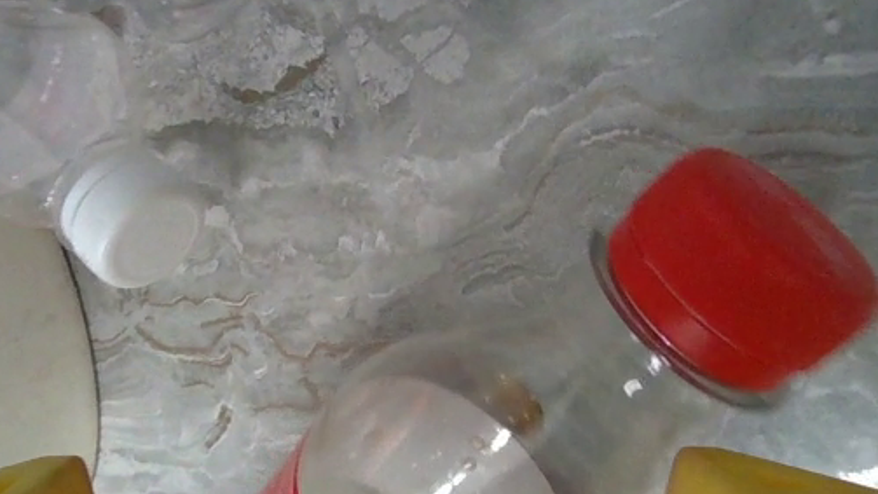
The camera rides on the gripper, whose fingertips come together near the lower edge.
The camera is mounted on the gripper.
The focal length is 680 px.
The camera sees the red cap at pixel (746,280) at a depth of 0.088 meters.
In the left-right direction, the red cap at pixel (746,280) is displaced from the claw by 0.047 meters right.
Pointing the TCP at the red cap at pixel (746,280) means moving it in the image up.
